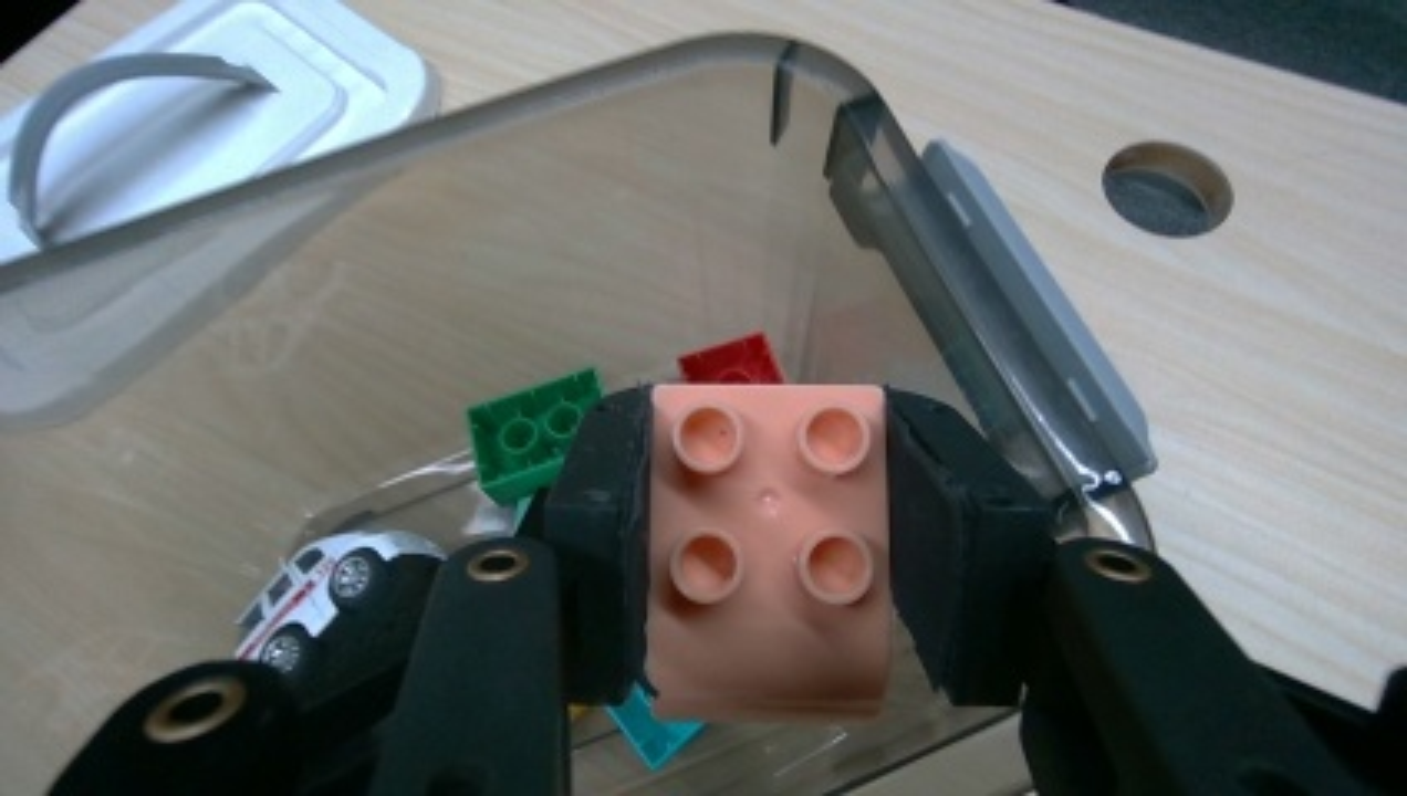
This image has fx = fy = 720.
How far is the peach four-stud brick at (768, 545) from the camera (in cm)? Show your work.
Actual size ≈ 4.5 cm
Opposite edges: (768, 386), (768, 718)
Size in the image = 718 - 386 = 332 px
Distance = focal length · actual size / size in the image = 720 · 4.5 / 332 = 9.8 cm
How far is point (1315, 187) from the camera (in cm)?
28.9
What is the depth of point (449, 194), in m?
0.181
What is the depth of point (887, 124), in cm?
15.6
